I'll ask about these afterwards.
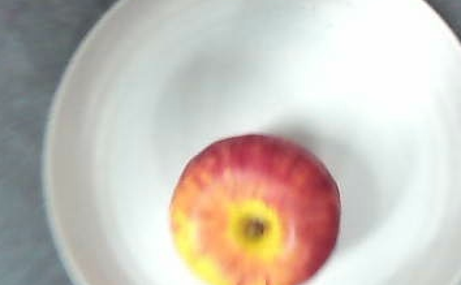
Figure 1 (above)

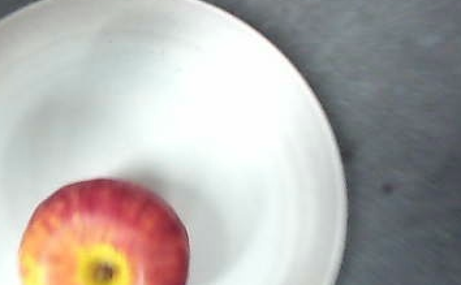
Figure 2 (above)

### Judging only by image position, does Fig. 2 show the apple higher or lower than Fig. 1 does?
lower

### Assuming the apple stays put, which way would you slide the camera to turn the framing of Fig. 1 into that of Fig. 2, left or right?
right

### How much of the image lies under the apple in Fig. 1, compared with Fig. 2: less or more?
more

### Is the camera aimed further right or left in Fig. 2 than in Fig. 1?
right

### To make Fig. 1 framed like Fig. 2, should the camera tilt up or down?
up

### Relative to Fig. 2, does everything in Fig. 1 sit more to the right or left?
right

